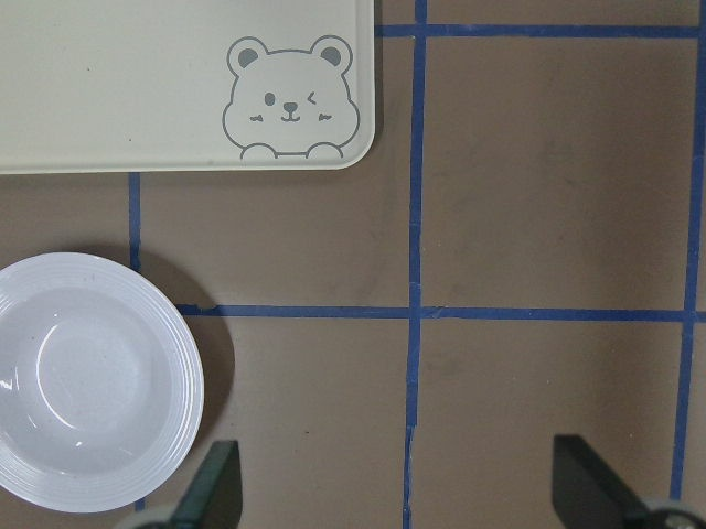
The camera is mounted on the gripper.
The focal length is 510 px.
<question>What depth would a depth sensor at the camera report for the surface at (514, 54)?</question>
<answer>42.4 cm</answer>
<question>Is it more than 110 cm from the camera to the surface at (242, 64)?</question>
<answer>no</answer>
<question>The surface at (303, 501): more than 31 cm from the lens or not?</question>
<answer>yes</answer>
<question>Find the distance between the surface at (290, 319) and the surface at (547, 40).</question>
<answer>31.8 cm</answer>
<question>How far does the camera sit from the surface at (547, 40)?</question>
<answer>42.2 cm</answer>
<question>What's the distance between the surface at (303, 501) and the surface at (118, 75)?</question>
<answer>40.7 cm</answer>
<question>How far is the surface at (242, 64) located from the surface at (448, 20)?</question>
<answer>17.5 cm</answer>
